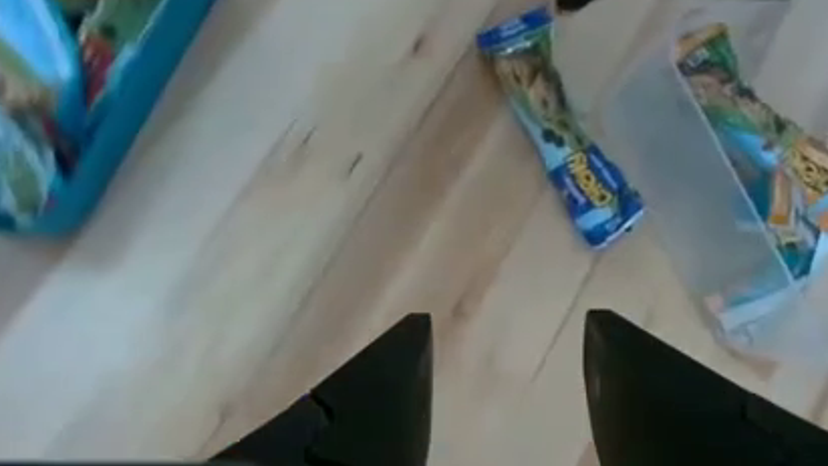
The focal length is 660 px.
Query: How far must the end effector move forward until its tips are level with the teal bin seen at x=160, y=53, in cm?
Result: roughly 19.0 cm
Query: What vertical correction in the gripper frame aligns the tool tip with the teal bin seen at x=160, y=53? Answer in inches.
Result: 1.3 in up
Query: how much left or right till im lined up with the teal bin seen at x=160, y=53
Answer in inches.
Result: 5.4 in left
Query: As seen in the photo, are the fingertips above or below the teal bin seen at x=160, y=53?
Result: below
